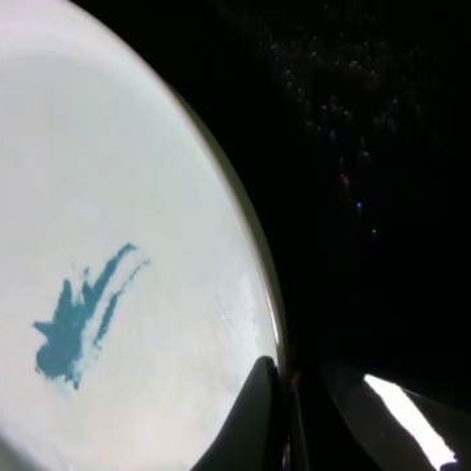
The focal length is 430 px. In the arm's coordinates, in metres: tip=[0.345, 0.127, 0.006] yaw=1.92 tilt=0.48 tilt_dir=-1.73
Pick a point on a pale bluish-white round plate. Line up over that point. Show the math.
Pale bluish-white round plate: pixel (68, 289)
Where the gripper would land: (289, 367)
Gap right in the picture ≈ -0.074 m
Gap up in the picture ≈ 0.009 m
Picture right, in the arm's axes = (cos(yaw), sin(yaw)) = (cos(1.92), sin(1.92)) = (-0.342, 0.940)
Picture up, in the arm's axes = (-sin(yaw), cos(yaw)) = (-0.940, -0.342)
Move = gap right × picture right + gap up × picture up = -0.074 × (-0.342, 0.940) + 0.009 × (-0.940, -0.342) = (0.017, -0.073) m
Target = tip + move = (0.345, 0.127) + (0.017, -0.073) = (0.362, 0.054) m
Distance to move = √(0.017² + (-0.073)²) = 0.075 m
Lined up before moving (within 0.02 m)? 0.075 ≥ 0.02, so no
